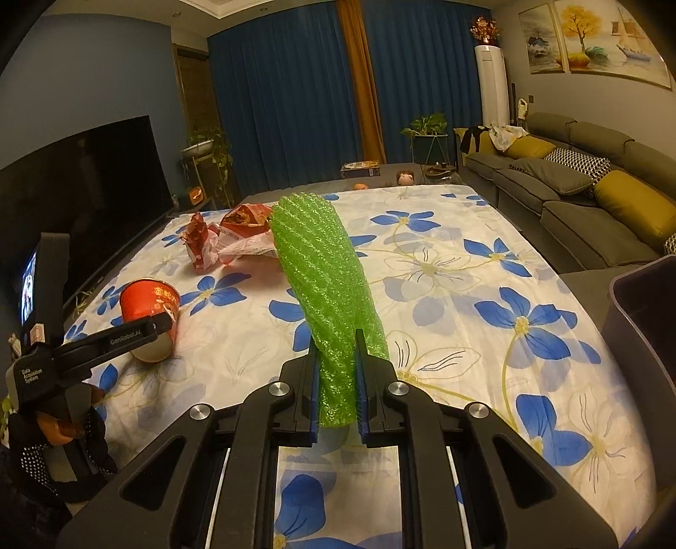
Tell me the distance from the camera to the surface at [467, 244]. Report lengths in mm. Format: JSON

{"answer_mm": 310}

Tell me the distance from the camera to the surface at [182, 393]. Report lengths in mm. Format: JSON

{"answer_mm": 186}

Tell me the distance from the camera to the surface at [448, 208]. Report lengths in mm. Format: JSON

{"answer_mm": 411}

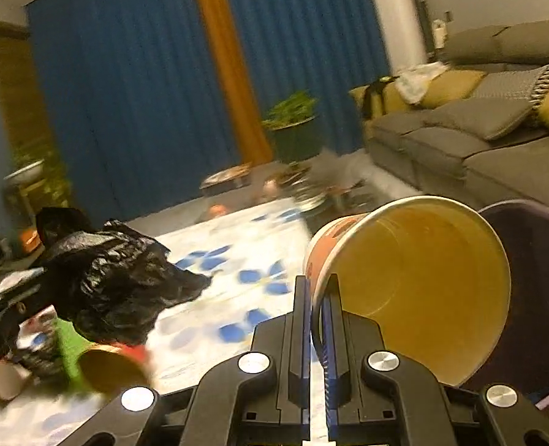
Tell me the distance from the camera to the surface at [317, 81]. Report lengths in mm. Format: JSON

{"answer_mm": 3274}

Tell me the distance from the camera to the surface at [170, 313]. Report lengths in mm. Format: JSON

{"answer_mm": 482}

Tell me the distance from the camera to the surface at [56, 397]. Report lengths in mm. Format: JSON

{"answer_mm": 361}

